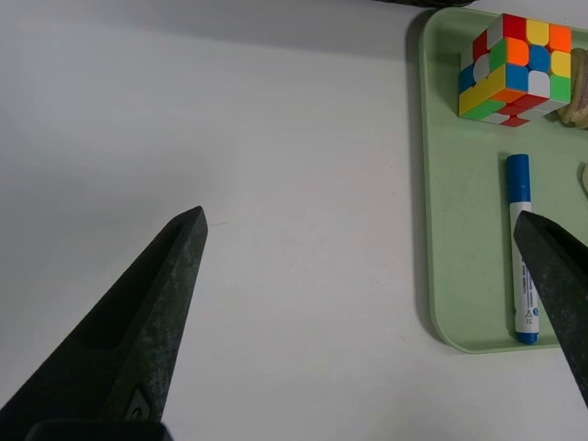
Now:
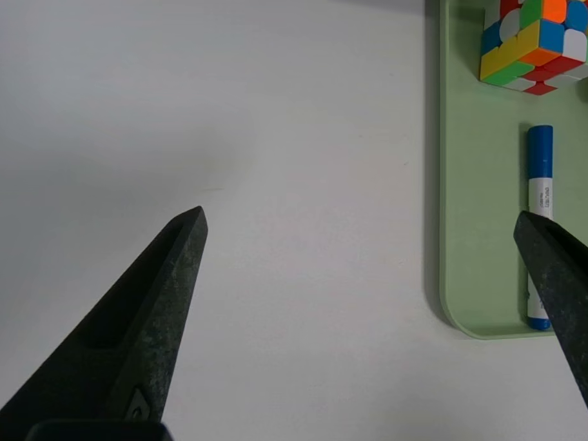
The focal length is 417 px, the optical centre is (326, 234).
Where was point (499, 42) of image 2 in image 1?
[473, 83]
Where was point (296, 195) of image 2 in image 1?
[295, 224]
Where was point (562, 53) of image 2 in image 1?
[527, 91]
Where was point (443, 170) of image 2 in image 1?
[428, 198]
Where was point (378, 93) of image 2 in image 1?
[366, 131]
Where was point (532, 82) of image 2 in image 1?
[506, 116]
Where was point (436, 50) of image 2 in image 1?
[417, 91]
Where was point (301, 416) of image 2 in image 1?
[304, 429]
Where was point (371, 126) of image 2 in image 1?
[361, 160]
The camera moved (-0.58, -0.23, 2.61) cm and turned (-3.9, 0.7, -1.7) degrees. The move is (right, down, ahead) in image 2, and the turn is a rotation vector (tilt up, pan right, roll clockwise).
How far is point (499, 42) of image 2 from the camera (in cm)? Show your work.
Match in image 1: (473, 83)
Lens distortion: small
With the camera's turn undone = (473, 83) rotated by (3.9, -0.7, 1.7) degrees = (476, 55)
Parallax in x = 476 - 499 = -23 px
Pixels from centre = 476 - 326 = 150 px
Depth = (focal length * move right - pixels from centre * move ahead) / parallax = (417 * (-0.58) - 150 * 2.61) / (-23) = (-241.86 - 391.5) / (-23) = -633.36 / (-23) = 27.5 cm
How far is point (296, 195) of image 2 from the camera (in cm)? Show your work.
Match in image 1: (295, 224)
Lens distortion: small
With the camera's turn undone = (295, 224) rotated by (3.9, -0.7, 1.7) degrees = (290, 194)
Parallax in x = 290 - 296 = -6 px, too small to triangulate
Estimated depth ~ 25.8 cm
